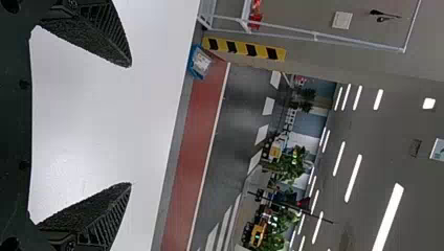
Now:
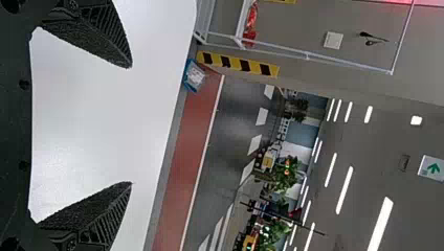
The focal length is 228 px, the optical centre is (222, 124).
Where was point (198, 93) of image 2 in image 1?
[204, 80]
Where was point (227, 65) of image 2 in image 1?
[233, 50]
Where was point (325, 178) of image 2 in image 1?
[333, 167]
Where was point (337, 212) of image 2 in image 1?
[346, 200]
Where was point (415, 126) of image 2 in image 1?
[427, 109]
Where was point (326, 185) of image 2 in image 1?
[334, 174]
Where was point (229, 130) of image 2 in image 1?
[236, 120]
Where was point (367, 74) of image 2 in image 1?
[377, 54]
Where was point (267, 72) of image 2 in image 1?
[274, 56]
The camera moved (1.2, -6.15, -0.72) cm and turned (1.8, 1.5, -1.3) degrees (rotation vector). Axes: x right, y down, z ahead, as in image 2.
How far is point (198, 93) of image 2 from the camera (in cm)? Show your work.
Match in image 1: (204, 80)
Lens distortion: small
Corrected for the turn = (204, 80) rotated by (-1.8, -1.5, 1.3) degrees = (199, 87)
Shift in y = 87 − 93 = -6 px, too small to triangulate
Depth by eye ≈ 252.6 cm
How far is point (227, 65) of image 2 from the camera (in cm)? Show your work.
Match in image 1: (233, 50)
Lens distortion: small
Corrected for the turn = (233, 50) rotated by (-1.8, -1.5, 1.3) degrees = (229, 58)
Shift in y = 58 − 65 = -7 px, too small to triangulate
Depth by eye ≈ 213.0 cm
